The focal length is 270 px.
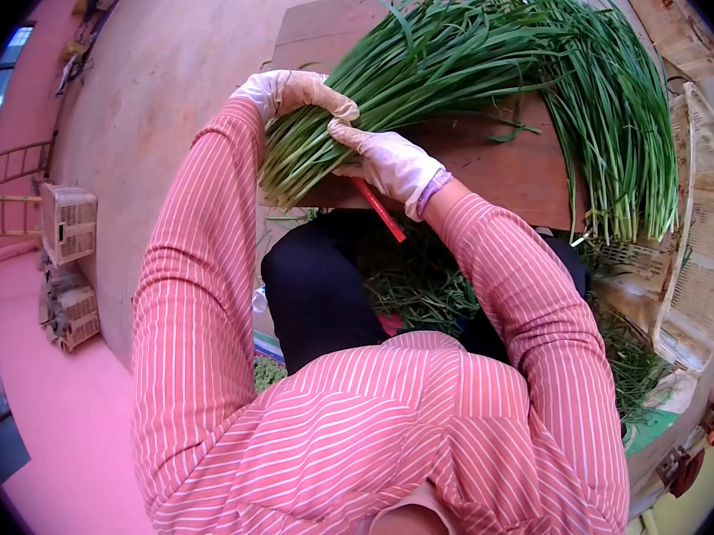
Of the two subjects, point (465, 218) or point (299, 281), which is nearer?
point (465, 218)

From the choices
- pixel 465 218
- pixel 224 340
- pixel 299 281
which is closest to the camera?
pixel 224 340

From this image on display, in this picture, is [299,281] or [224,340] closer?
[224,340]

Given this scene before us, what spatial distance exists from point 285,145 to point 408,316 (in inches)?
19.27

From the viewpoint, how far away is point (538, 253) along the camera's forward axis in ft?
0.695

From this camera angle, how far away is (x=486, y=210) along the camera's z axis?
233mm

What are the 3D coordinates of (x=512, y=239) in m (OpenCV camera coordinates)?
(0.143, -0.026, 0.221)

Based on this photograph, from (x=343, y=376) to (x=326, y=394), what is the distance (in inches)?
1.00

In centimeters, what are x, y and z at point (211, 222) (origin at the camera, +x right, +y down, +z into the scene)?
(-13.2, -4.1, 22.1)

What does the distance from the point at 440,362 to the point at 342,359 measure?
88 millimetres

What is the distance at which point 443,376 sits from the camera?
0.206m

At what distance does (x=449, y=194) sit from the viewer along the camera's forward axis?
0.246 meters

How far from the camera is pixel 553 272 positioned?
0.658 ft

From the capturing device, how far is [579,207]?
30.3 cm

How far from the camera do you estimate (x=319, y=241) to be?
1.095 ft

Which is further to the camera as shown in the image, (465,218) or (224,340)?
(465,218)

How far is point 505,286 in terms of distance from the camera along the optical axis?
0.741 ft

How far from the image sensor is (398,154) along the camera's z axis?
25.7 cm

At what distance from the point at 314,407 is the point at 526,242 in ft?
0.752

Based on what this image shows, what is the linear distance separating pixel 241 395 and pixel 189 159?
21.4 centimetres

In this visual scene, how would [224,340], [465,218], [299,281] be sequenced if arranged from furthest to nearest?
1. [299,281]
2. [465,218]
3. [224,340]

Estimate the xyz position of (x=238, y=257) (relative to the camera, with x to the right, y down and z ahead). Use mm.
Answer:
(-114, -10, 245)

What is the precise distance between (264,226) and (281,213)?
68 millimetres
